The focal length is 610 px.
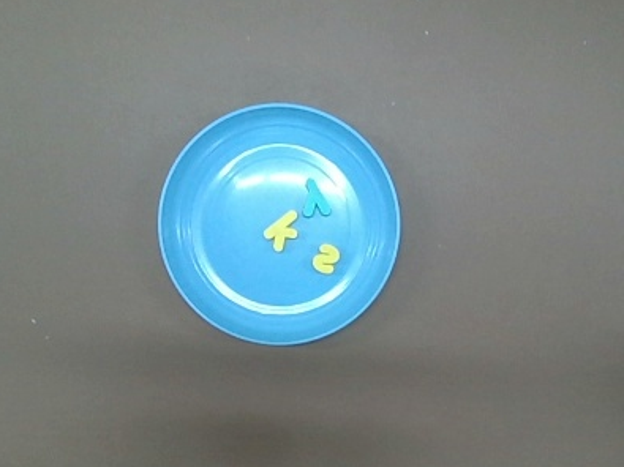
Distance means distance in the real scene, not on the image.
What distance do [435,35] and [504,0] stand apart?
66 millimetres

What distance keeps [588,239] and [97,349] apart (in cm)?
44.0

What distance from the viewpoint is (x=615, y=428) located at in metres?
0.534

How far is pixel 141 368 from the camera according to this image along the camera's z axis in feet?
1.740

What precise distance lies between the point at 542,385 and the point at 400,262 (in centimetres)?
17.0

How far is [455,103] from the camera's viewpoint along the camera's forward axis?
0.530 meters

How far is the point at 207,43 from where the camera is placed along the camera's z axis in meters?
0.527

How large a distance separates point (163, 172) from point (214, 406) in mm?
207

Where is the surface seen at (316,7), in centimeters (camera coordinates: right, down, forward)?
(0.4, -19.0, 52.8)

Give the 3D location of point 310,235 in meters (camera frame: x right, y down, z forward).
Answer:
(-0.001, 0.003, 0.523)

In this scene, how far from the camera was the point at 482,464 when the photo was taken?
1.750 ft

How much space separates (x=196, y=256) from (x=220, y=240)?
2.4cm

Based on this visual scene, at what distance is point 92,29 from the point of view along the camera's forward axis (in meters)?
0.526

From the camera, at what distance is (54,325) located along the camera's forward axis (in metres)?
0.529

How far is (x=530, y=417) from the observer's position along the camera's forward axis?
533mm

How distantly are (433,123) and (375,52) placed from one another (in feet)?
0.255

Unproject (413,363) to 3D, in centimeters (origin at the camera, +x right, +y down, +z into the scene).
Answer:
(8.9, 11.5, 53.2)

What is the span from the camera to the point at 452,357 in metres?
0.532
